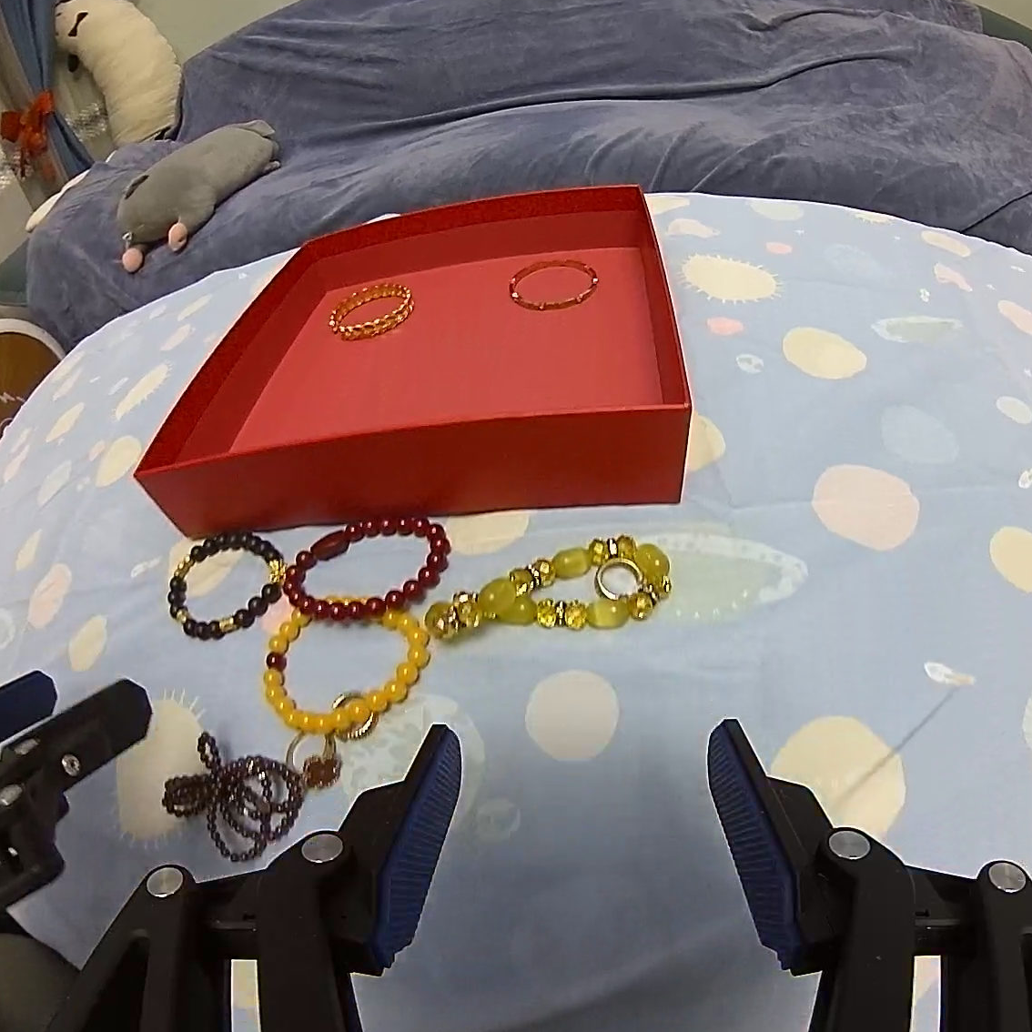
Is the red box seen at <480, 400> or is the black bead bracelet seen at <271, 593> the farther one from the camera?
The red box is further away.
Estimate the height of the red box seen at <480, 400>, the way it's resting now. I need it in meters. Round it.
Its top is 0.05 m up.
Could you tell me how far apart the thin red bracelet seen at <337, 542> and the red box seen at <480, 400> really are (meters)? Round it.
~0.10 m
